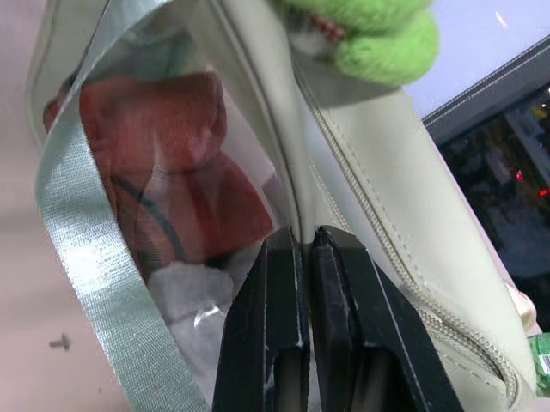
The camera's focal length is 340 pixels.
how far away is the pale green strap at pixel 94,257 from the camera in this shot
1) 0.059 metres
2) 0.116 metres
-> 2)
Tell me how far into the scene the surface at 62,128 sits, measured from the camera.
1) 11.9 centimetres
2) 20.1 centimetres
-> 1)
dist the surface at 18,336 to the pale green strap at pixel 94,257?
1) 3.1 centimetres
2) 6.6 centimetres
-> 2)
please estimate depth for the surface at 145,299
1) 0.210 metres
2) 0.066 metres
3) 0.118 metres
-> 3)
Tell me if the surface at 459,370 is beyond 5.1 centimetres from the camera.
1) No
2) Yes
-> 2)
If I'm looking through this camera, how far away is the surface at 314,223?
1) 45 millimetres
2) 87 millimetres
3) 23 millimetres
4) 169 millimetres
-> 2)
